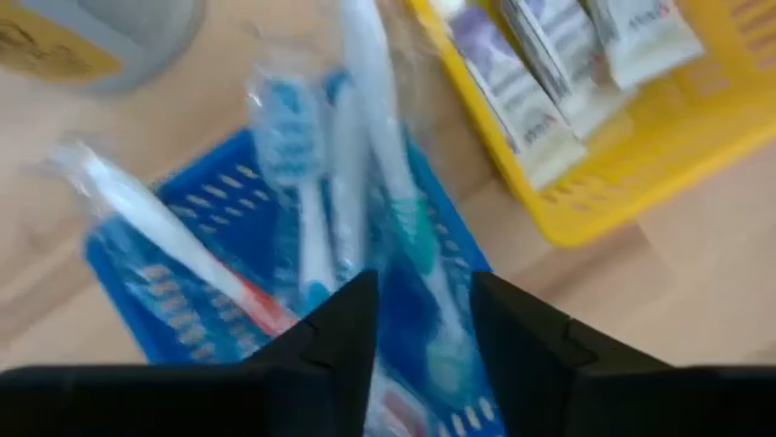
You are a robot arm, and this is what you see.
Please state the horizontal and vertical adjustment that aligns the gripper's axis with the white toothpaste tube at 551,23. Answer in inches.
2 inches to the right, 3 inches up
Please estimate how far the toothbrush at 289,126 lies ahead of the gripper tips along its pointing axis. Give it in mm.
19 millimeters
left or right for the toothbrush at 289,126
Left
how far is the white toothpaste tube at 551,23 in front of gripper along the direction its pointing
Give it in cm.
8 centimeters
